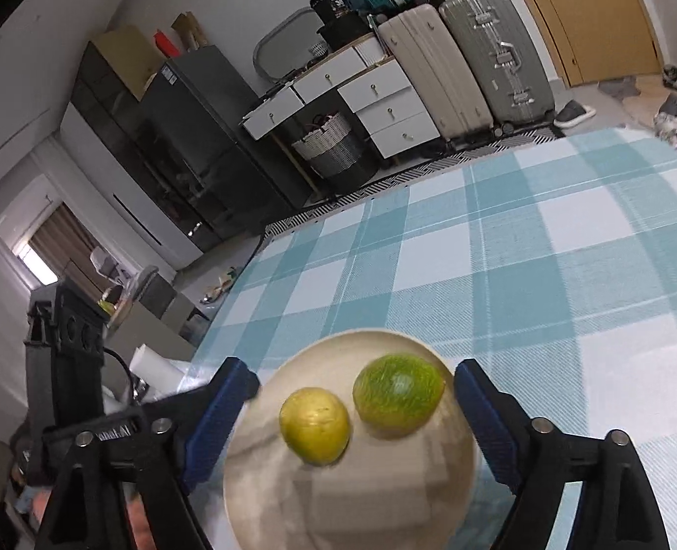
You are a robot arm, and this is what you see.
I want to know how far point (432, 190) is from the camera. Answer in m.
0.364 m

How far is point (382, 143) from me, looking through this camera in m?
1.549 m

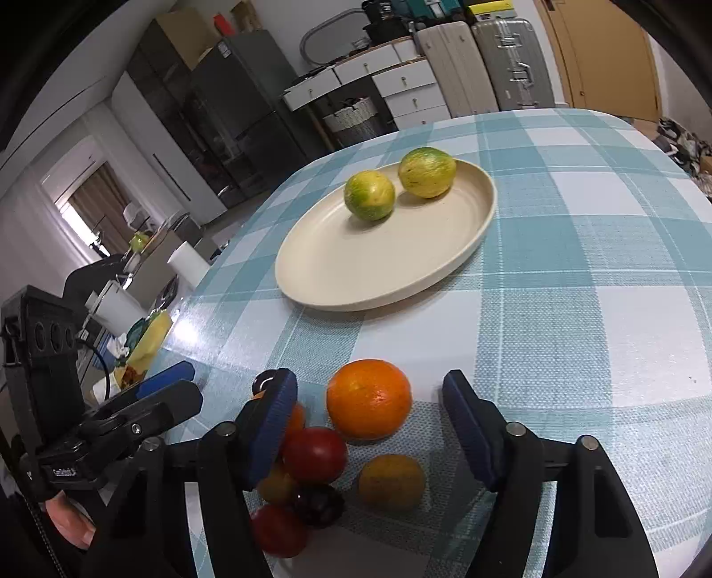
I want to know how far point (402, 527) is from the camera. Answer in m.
0.095 m

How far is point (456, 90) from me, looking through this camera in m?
1.114 m

